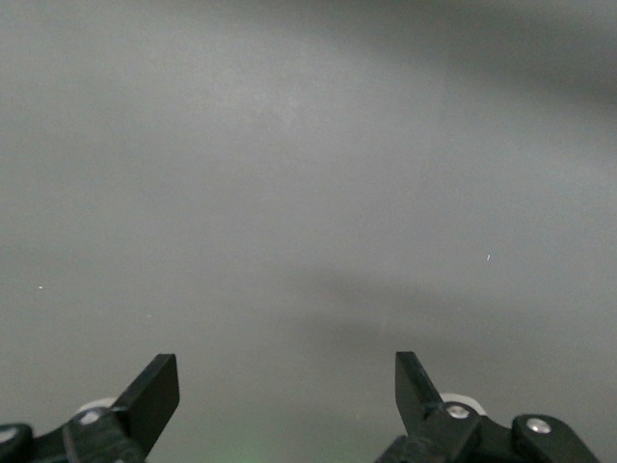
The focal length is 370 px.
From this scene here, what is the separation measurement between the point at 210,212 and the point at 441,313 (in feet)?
1.30

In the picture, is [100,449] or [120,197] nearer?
[100,449]

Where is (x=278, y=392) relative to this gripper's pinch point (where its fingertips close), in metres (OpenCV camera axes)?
(-0.046, 0.202, 0.464)

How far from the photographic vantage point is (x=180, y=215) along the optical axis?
586mm

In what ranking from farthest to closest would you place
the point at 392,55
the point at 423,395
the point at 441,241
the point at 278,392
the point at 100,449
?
the point at 278,392 > the point at 441,241 > the point at 392,55 > the point at 423,395 > the point at 100,449

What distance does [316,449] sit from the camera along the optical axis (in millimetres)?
643

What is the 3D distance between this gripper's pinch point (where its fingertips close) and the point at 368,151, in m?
0.45

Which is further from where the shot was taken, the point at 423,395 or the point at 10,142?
the point at 10,142

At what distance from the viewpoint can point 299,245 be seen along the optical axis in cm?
58.5

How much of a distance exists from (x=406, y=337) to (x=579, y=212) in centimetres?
32.4

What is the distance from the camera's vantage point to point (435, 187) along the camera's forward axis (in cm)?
56.2

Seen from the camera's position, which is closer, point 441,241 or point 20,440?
point 20,440

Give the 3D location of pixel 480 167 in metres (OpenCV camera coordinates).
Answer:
(0.252, -0.102, 0.554)

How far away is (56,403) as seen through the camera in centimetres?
65.0

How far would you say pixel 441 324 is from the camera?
0.60 m

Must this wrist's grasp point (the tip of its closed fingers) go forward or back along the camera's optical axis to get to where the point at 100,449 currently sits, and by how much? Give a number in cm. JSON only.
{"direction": "back", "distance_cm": 7.1}

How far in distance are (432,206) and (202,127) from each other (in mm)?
367

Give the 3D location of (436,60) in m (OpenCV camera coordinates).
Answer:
(0.179, -0.251, 0.532)

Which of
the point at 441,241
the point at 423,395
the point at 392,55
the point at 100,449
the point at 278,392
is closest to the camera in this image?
the point at 100,449

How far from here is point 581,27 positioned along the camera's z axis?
51.7 centimetres

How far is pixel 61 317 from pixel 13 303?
0.269 ft

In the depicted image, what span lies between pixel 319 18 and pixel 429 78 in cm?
17.9

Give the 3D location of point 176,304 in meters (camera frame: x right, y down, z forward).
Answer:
(-0.220, 0.112, 0.610)

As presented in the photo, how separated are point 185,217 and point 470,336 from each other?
0.49 metres

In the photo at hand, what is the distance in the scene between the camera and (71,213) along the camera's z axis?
1.942 feet

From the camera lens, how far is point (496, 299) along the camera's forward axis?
586 mm

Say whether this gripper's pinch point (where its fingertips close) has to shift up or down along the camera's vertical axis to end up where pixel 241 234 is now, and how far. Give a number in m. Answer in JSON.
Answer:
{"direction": "up", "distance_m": 0.063}
